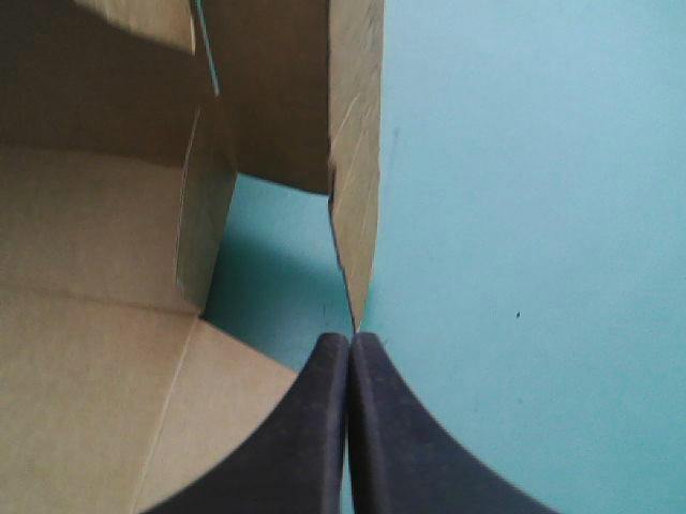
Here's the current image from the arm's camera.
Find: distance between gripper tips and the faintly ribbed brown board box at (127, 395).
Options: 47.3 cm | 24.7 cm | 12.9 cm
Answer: 24.7 cm
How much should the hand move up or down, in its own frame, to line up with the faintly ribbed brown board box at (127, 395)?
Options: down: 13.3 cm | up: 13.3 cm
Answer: down: 13.3 cm
